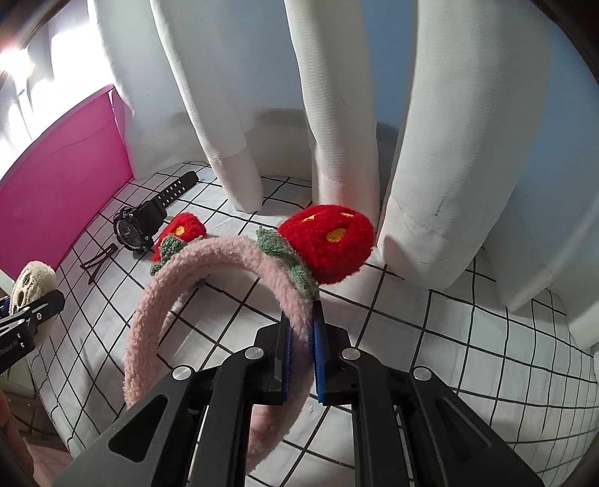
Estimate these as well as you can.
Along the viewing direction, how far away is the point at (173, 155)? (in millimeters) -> 313 mm
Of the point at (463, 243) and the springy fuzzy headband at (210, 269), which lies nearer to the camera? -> the point at (463, 243)
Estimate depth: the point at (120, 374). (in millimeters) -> 132 mm
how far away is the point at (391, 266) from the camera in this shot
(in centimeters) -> 18.5 cm
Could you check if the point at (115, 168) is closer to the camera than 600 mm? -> yep
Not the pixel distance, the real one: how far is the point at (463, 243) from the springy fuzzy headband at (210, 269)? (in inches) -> 6.4 in
